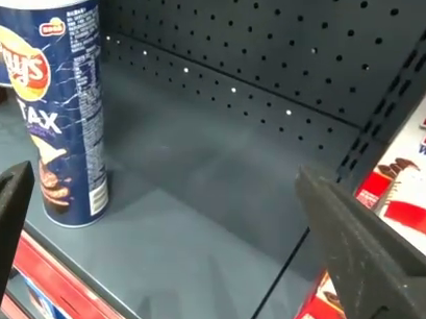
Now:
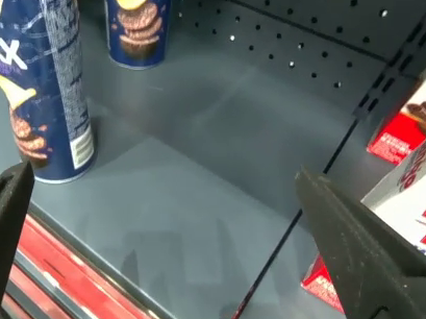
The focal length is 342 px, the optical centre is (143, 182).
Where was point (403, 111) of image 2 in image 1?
[375, 170]
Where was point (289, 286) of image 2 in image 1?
out of view
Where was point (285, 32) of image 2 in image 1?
[274, 102]
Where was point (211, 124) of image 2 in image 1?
[211, 179]
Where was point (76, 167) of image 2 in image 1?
[92, 213]
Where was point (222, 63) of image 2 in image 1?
[220, 125]
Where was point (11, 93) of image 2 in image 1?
[45, 151]
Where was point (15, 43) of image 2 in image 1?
[54, 114]
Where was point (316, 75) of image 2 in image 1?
[302, 138]
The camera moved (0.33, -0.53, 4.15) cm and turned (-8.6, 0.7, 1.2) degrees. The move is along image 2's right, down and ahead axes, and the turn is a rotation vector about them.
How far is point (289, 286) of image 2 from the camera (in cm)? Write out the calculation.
Same point in image 1: out of view, so can't triangulate
Depth by eye: about 24.5 cm
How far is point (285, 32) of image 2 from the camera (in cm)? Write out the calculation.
Same point in image 1: (274, 102)
Lens distortion: small
Without the rotation = (274, 102) rotated by (8.6, -0.7, -1.2) degrees = (273, 43)
Parallax in x = 273 - 285 = -12 px
Pixels from centre = 273 - 143 = 130 px
Depth = (focal length * move right - pixels from centre * move ahead) / parallax = (342 * 0.33 - 130 * 4.15) / (-12) = (112.86 - 539.5) / (-12) = -426.64 / (-12) = 35.6 cm
